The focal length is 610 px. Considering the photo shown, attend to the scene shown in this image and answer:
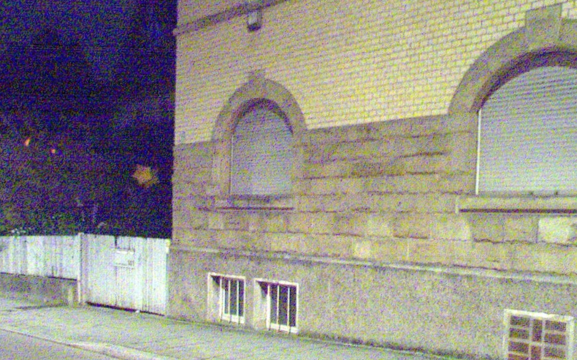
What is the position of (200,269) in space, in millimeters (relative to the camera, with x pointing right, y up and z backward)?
(-1457, -1470, -10420)

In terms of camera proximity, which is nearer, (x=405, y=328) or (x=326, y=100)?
(x=405, y=328)

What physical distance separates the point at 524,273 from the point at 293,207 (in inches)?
144

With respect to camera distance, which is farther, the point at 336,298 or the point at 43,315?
the point at 43,315

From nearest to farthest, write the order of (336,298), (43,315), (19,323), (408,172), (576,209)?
(576,209) → (408,172) → (336,298) → (19,323) → (43,315)

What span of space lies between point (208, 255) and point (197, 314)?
102 cm

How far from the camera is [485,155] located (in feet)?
22.8

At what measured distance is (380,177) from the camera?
305 inches

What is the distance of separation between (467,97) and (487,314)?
7.85 ft

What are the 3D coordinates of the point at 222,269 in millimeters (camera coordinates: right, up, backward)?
(-1059, -1423, -9982)

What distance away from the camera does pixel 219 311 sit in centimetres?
1031

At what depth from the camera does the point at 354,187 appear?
811 centimetres

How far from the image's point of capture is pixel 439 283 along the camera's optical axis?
22.7 feet

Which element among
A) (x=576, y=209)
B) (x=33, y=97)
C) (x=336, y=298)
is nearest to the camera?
(x=576, y=209)

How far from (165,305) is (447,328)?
20.0 feet

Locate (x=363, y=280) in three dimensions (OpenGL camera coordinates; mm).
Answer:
(983, -1270, -7794)

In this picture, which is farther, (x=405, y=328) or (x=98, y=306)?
(x=98, y=306)

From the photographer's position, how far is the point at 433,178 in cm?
718

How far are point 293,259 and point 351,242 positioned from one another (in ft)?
3.54

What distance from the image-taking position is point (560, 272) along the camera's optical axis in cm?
597

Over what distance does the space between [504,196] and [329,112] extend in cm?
294

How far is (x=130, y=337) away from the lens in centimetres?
926

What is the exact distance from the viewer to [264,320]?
945 centimetres
